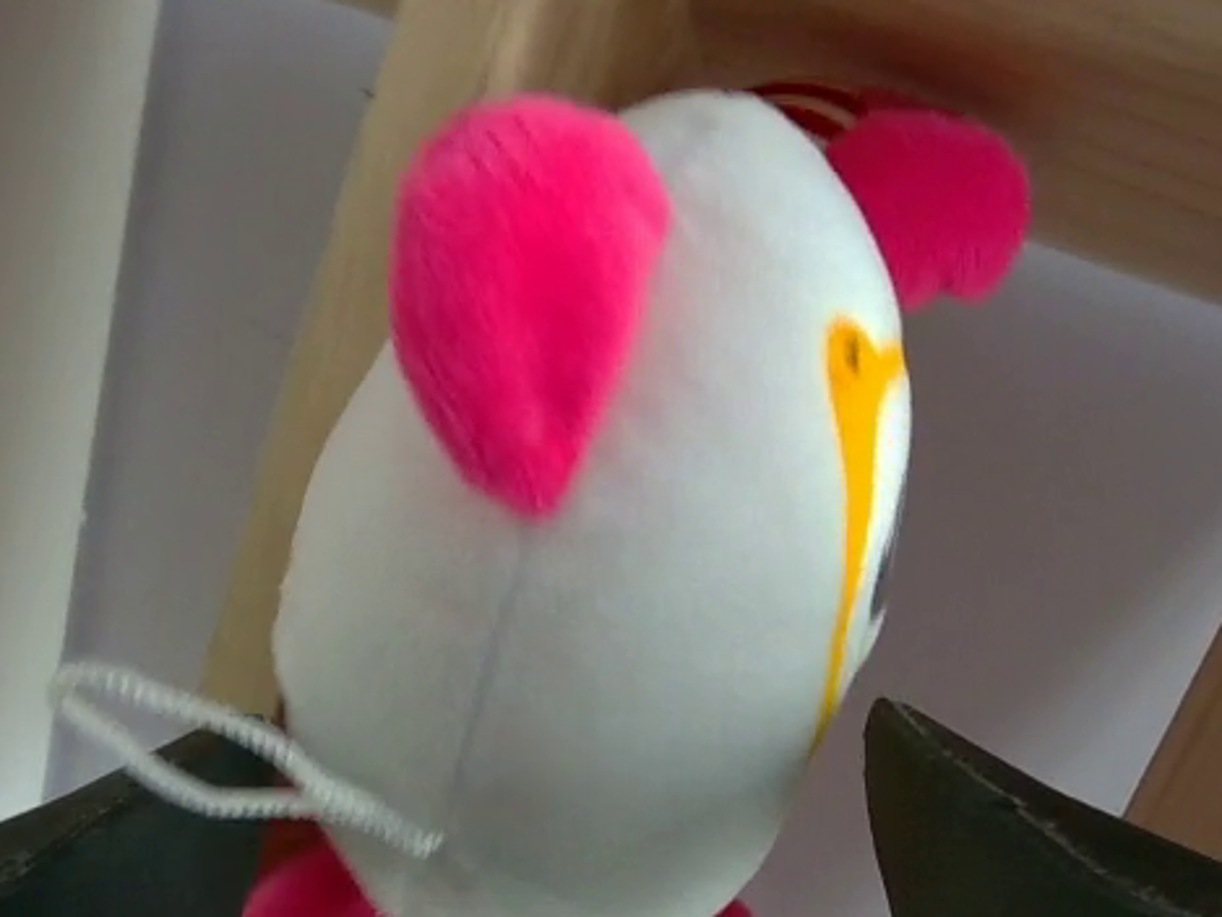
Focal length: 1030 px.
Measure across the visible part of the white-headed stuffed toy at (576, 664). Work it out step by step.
Physical size ~ 7.2 cm
Edges: (283, 604), (829, 717)
Apparent size = sqrt((829 - 283)**2 + (717 - 604)**2) = 558 px
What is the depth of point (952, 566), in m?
0.348
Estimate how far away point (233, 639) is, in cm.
16.5
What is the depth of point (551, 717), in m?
0.122
